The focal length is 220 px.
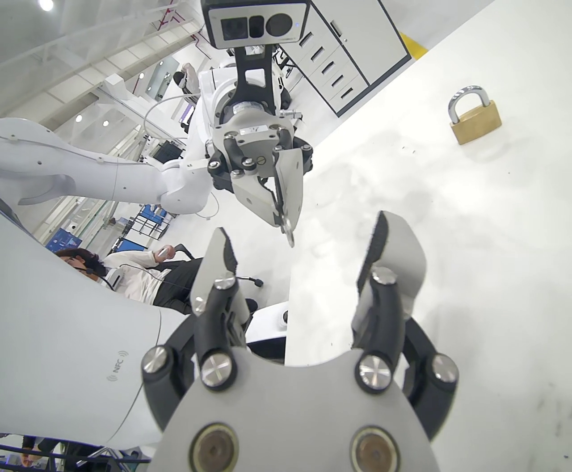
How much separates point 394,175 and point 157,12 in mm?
6876

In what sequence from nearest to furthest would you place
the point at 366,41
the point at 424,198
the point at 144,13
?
the point at 424,198 < the point at 366,41 < the point at 144,13

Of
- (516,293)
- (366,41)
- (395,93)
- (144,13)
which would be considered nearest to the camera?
(516,293)

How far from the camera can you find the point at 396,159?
324 mm

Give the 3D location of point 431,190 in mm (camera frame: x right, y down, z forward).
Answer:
(162, -37, 256)

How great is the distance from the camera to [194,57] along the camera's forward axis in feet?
16.757

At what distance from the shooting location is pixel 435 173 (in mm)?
263

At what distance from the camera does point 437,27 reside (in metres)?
1.784

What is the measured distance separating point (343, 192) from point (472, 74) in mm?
246

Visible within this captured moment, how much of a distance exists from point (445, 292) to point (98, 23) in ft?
19.766

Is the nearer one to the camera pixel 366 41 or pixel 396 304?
pixel 396 304

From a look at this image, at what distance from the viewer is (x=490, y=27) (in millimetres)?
304

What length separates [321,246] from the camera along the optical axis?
0.353m

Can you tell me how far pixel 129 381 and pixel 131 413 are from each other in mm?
41

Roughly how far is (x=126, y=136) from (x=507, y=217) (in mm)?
6618

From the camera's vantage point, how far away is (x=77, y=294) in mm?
279

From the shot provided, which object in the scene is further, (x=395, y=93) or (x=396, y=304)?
(x=395, y=93)

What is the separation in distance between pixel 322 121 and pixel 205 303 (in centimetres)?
284.8

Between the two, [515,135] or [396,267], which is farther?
[515,135]

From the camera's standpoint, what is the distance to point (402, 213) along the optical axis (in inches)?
10.61

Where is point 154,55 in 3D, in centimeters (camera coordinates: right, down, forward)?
(-322.3, -373.3, 443.1)

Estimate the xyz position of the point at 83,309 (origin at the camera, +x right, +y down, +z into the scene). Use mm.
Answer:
(-308, 126, 273)

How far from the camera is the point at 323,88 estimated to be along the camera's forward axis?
218.1 cm
